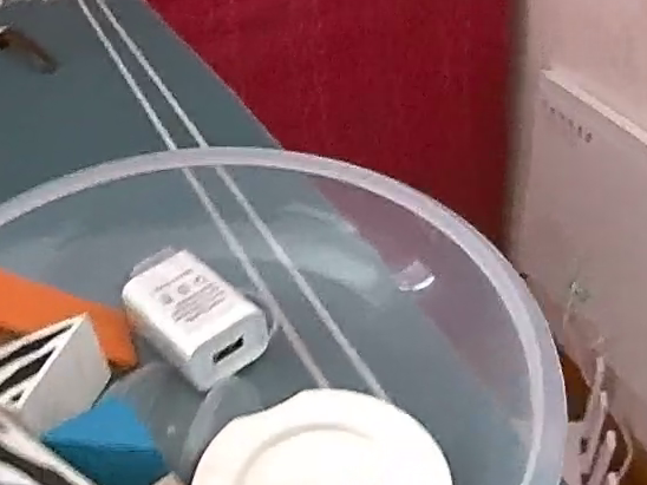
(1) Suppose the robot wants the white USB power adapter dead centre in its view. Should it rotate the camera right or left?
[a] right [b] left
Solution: b
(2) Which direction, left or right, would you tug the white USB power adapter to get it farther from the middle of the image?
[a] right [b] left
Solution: b
